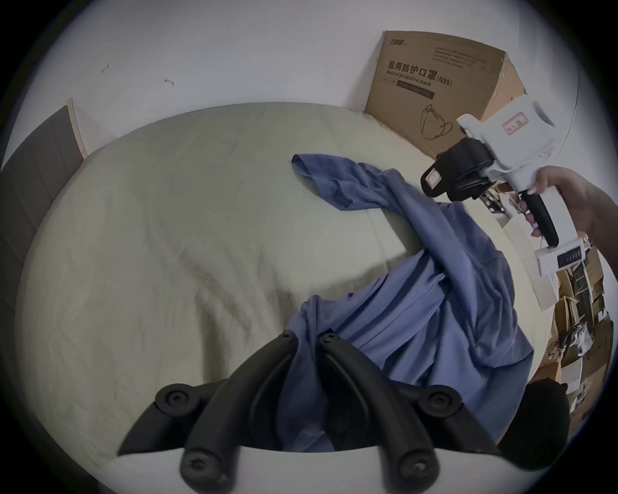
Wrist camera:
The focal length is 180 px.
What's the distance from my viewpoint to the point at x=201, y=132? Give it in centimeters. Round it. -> I'd estimate 35 cm.
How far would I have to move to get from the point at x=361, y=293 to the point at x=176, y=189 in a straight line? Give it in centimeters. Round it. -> The distance is about 28 cm.
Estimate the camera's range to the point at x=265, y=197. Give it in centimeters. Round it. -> Somewhere near 22 cm.
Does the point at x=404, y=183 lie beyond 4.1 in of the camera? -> yes
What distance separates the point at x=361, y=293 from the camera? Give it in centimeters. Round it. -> 14 cm.
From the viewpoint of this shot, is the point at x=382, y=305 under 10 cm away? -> no
